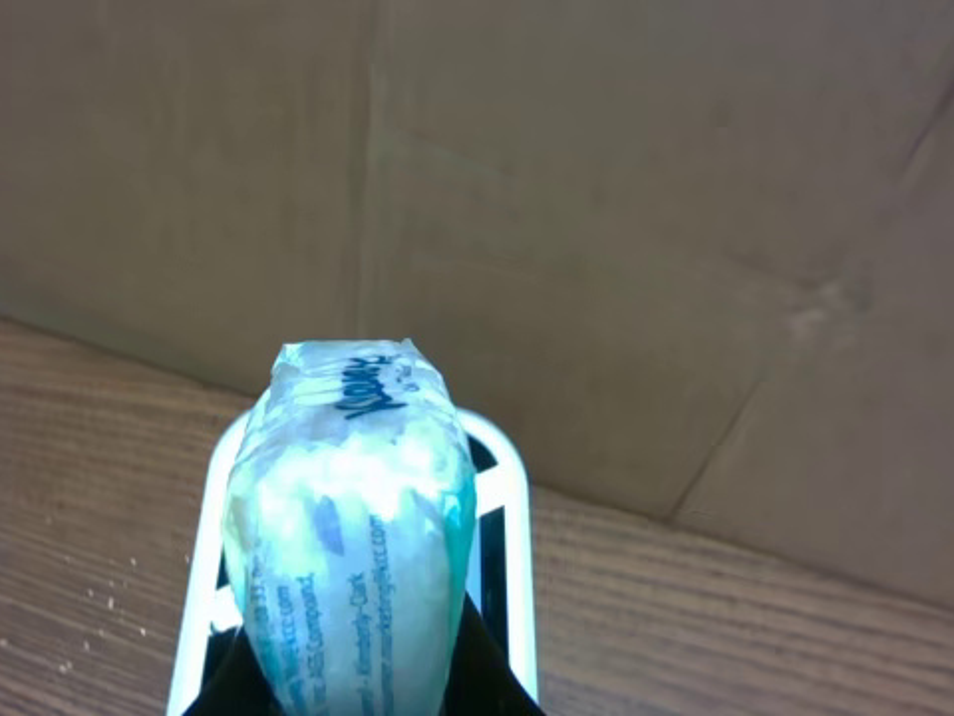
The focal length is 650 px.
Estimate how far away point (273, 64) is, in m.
0.199
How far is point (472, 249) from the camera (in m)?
0.217
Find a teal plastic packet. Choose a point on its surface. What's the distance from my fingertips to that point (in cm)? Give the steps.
Where the fingertips would meet: pixel (386, 592), depth ≈ 9.5 cm
Teal plastic packet: pixel (350, 498), depth ≈ 6.6 cm
Ahead = object depth − fingertip depth = 6.6 − 9.5 = -2.9 cm
Right of the fingertips ≈ -0.4 cm
Down from the fingertips ≈ -2.0 cm
Distance = √(ahead² + right² + down²) = √((-2.9)² + (-0.4)² + (-2.0)²) = 3.5 cm
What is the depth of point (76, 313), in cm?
31.8
